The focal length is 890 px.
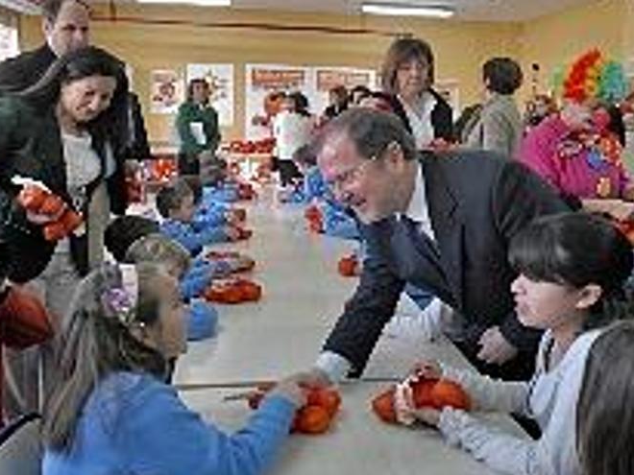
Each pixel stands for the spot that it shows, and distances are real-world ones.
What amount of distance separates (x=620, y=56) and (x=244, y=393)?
8.92 m

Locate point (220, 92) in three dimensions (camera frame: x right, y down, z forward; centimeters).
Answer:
(-139, -208, 1276)

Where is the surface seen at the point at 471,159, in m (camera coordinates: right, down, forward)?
(0.32, -0.16, 1.85)

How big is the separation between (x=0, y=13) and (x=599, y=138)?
364 inches

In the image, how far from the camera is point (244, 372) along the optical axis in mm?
1881

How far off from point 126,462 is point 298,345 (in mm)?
839

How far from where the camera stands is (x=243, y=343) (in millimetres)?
2102

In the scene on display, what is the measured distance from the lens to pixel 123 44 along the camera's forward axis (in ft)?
40.7

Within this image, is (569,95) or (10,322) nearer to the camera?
(10,322)

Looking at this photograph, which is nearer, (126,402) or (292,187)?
(126,402)

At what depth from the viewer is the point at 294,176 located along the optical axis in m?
5.74

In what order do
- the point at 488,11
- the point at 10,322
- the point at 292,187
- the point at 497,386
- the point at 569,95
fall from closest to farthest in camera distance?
the point at 497,386, the point at 10,322, the point at 569,95, the point at 292,187, the point at 488,11

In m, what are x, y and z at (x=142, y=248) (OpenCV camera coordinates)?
(-0.44, 0.03, 2.26)

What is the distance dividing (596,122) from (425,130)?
67 centimetres

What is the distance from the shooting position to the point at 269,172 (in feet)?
22.8

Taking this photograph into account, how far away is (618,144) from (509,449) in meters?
2.67

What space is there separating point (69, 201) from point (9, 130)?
0.25m

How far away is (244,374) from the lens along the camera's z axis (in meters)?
1.87

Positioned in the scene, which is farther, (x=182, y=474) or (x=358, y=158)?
(x=358, y=158)

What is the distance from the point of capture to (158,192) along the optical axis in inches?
157

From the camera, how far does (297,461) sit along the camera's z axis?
141 cm

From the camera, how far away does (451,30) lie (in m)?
13.3

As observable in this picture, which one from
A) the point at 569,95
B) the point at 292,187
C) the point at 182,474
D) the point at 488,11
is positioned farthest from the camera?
the point at 488,11
